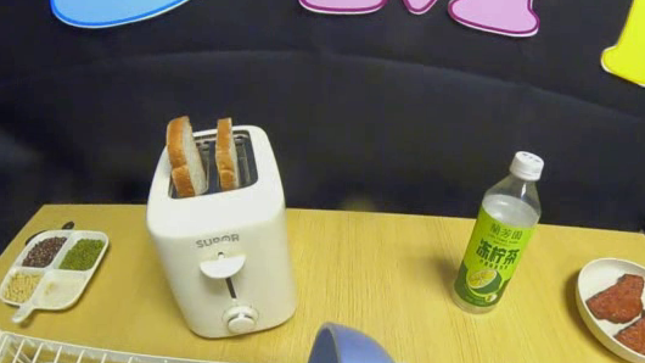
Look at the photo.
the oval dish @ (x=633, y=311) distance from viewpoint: 37.4 cm
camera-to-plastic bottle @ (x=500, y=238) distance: 34.7 cm
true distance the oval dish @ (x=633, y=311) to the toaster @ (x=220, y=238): 50.2 cm
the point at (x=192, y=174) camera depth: 34.9 cm
